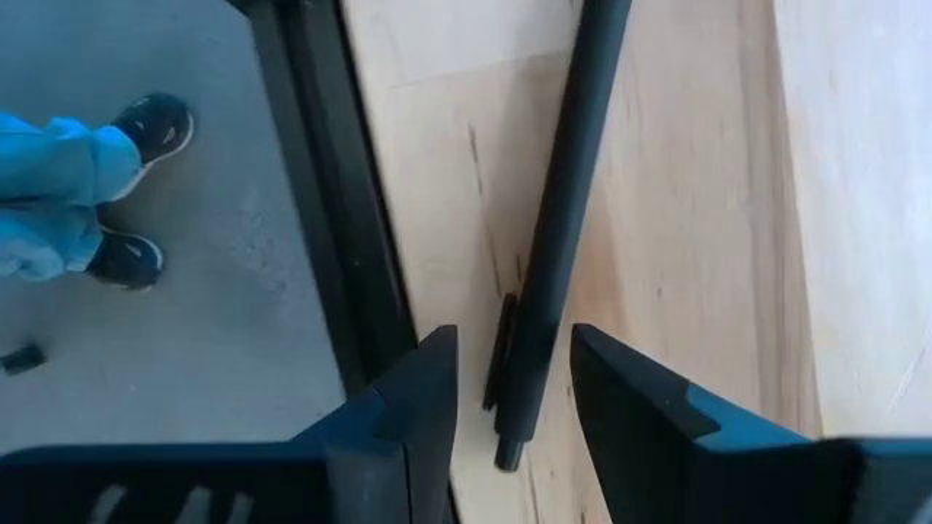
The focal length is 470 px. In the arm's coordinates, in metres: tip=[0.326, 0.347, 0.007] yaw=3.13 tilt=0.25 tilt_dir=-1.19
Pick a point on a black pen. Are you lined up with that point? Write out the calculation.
Black pen: pixel (561, 219)
Going straight down, the gripper lands at: (520, 344)
Error right in the picture: about 0.008 m
Error up in the picture: about 0.029 m
Picture right, in the arm's axes = (cos(yaw), sin(yaw)) = (cos(3.13), sin(3.13)) = (-1.000, 0.012)
Picture up, in the arm's axes = (-sin(yaw), cos(yaw)) = (-0.012, -1.000)
Move = error right * picture right + error up * picture up = 0.008 * (-1.000, 0.012) + 0.029 * (-0.012, -1.000) = (-0.008, -0.029) m
Target = tip + move = (0.326, 0.347) + (-0.008, -0.029) = (0.318, 0.318) m
Length of the move = sqrt((-0.008)^2 + (-0.029)^2) = 0.030 m
Lined up (within 0.02 m)? 0.030 >= 0.02, so no
